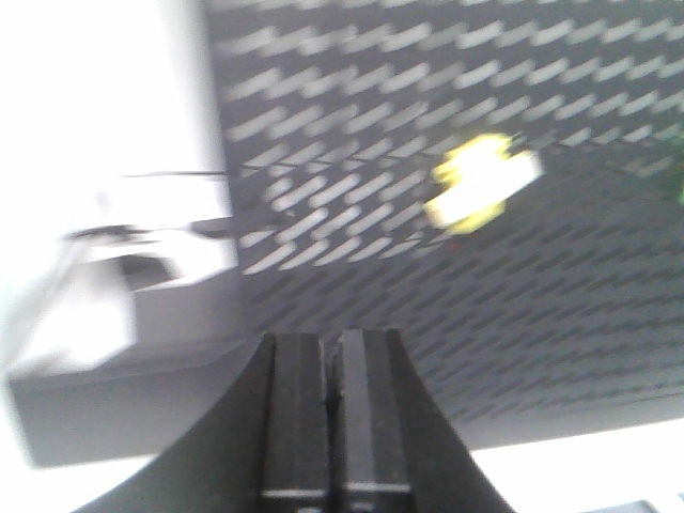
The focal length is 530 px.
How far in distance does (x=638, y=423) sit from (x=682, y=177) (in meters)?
0.160

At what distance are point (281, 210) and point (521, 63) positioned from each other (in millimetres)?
126

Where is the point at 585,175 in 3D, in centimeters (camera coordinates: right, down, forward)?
(12.6, -2.9, 26.1)

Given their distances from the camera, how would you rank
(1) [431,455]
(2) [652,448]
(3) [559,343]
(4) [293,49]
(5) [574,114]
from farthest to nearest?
(2) [652,448] → (3) [559,343] → (5) [574,114] → (4) [293,49] → (1) [431,455]

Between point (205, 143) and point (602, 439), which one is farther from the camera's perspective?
point (602, 439)

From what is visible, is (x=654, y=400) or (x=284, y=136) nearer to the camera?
(x=284, y=136)

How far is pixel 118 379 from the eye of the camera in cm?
29.4

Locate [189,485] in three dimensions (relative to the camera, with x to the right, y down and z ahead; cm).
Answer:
(-1.7, 3.1, 6.5)

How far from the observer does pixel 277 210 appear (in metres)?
0.246

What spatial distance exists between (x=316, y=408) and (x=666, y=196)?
259 mm

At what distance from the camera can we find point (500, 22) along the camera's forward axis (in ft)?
0.750

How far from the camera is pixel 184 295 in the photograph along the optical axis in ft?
0.907

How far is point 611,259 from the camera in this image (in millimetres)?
281

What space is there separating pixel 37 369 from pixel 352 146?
8.12 inches

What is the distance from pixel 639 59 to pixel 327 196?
15.6 centimetres

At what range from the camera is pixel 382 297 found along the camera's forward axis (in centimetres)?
27.2

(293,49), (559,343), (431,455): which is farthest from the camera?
(559,343)

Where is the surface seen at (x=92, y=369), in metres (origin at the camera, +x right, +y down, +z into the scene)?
(-0.129, 0.074, 0.288)

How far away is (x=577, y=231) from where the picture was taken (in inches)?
10.72

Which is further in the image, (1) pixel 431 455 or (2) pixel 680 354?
(2) pixel 680 354

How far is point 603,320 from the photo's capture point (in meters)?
0.296

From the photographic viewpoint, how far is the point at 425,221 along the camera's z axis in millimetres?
259

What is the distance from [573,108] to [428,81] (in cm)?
7.2
